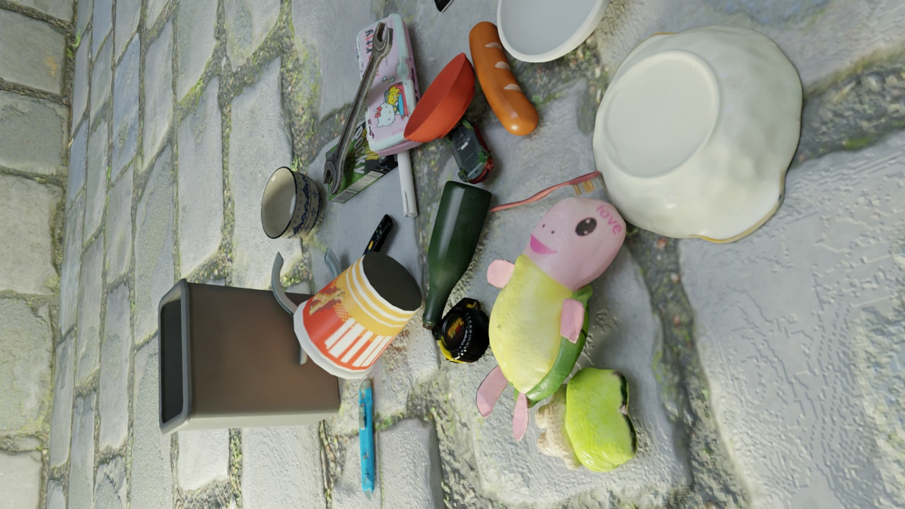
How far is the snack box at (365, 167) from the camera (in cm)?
94.1
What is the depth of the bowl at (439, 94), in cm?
77.7
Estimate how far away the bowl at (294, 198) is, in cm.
103.9
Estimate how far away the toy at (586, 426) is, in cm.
59.3
